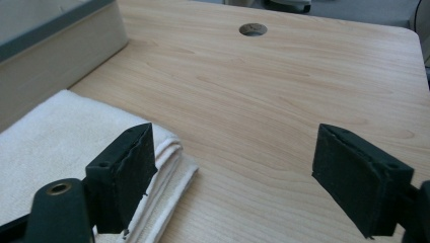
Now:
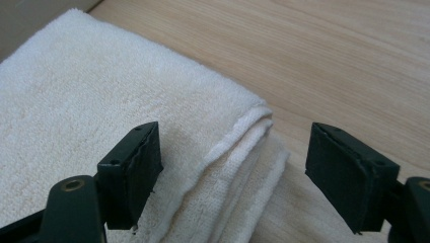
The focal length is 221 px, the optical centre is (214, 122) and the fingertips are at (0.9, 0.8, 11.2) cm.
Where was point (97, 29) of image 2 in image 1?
[81, 101]
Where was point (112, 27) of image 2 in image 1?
[90, 100]
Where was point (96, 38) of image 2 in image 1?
[80, 107]
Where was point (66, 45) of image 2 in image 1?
[61, 111]
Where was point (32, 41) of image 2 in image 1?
[38, 109]
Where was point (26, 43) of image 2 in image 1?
[33, 111]
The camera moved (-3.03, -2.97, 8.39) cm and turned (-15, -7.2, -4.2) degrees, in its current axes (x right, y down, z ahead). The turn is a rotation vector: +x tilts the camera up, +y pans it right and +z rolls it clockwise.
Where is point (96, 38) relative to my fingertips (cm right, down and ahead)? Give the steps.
In image 1: (80, 107)
Lens distortion: small, but the shift is too small to rely on once the turn is undone
Depth ~ 11.9 cm
Right of the camera = (x - centre x) * depth / focal length = (96 - 214) * 11.9 / 221 = -6.4 cm
Down from the camera = (y - centre y) * depth / focal length = (38 - 122) * 11.9 / 221 = -4.5 cm
Offset = (right, down, depth) - fingertips = (-6.4, -4.5, 11.9) - (0.9, 0.8, 11.2) = (-7.3, -5.3, 0.7) cm
If I closed now, would that point be between the fingertips? no
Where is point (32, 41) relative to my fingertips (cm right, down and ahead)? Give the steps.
In image 1: (38, 109)
Lens distortion: small
Corrected for the turn = (38, 109) rotated by (15, 7.2, 4.2) degrees = (75, 41)
Disparity in x = 75 - 32 = 43 px
Pixels from centre = 75 - 214 = -139 px
Depth = (focal length * move right - pixels from centre * move ahead) / disparity = (221 * (-3.03) - (-139) * 8.39) / 43 = (-669.63 - (-1166.21)) / 43 = 496.58 / 43 = 11.5 cm
Right of the camera = (x - centre x) * depth / focal length = (32 - 214) * 11.5 / 221 = -9.5 cm
Down from the camera = (y - centre y) * depth / focal length = (41 - 122) * 11.5 / 221 = -4.2 cm
Offset = (right, down, depth) - fingertips = (-9.5, -4.2, 11.5) - (0.9, 0.8, 11.2) = (-10.4, -5.0, 0.3) cm
If I closed now, would that point be between the fingertips? no
